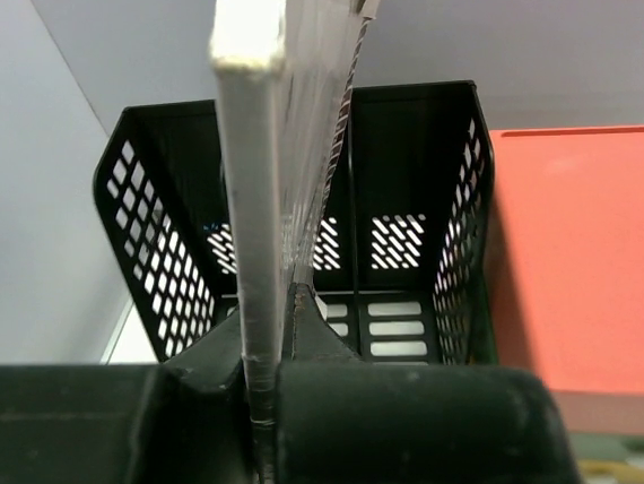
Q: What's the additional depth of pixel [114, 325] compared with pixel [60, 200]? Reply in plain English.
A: Depth difference is 75mm.
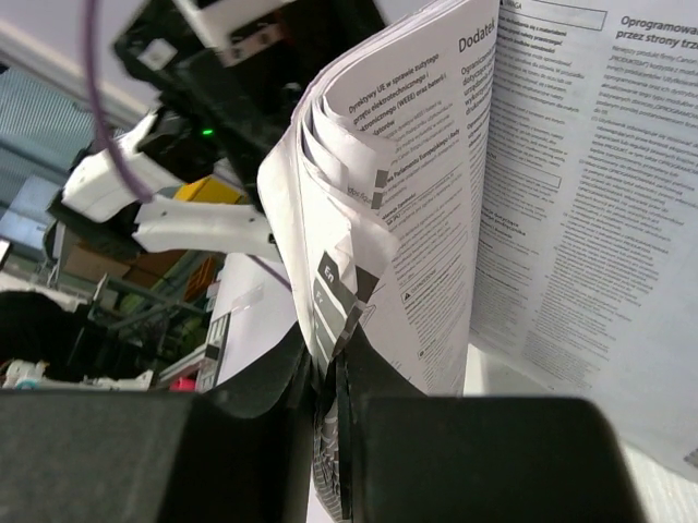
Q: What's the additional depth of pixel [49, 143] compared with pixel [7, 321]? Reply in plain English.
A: Depth difference is 1726mm.
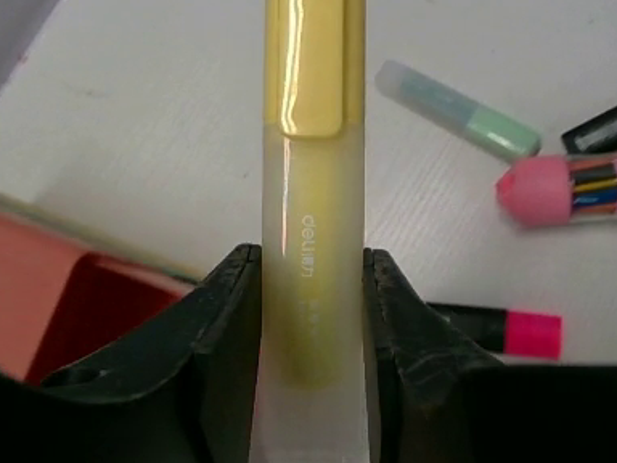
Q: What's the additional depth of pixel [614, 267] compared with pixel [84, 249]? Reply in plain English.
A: Depth difference is 162mm.
